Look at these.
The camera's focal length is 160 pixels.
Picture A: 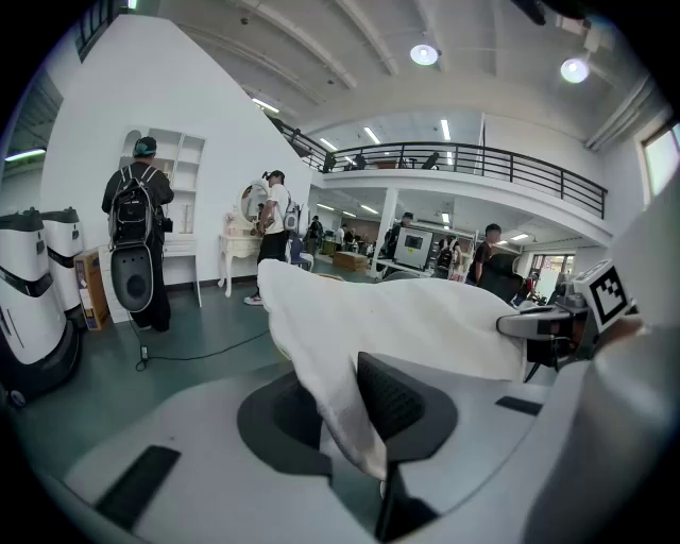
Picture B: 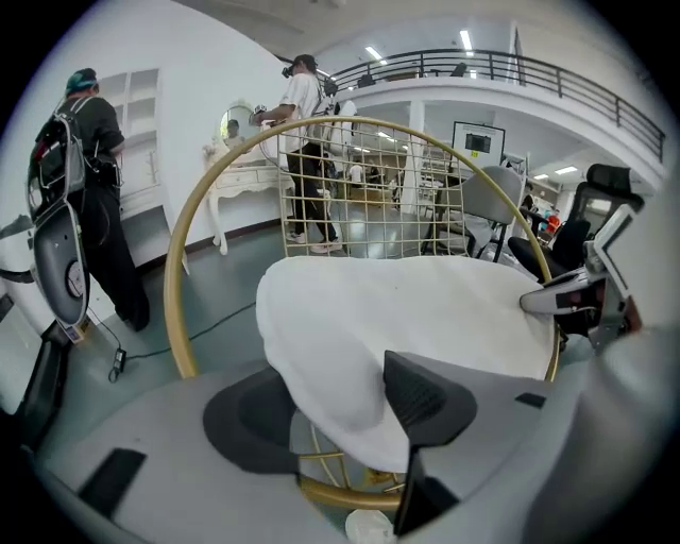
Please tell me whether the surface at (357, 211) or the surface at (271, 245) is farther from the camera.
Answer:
The surface at (357, 211)
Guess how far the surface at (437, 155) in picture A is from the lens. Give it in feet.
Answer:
9.9 feet
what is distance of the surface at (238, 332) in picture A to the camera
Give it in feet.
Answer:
4.2 feet
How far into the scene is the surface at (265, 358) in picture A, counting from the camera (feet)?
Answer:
3.6 feet
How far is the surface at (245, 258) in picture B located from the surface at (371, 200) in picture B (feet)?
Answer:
9.9 feet
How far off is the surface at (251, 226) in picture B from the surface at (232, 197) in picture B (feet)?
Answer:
1.3 feet
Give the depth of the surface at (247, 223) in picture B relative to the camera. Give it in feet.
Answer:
5.6 feet
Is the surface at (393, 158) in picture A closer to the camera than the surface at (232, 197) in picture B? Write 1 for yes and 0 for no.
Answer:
0
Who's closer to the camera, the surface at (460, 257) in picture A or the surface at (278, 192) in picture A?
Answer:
The surface at (278, 192) in picture A
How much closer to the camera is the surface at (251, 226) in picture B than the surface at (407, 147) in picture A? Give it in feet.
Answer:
5.1 feet
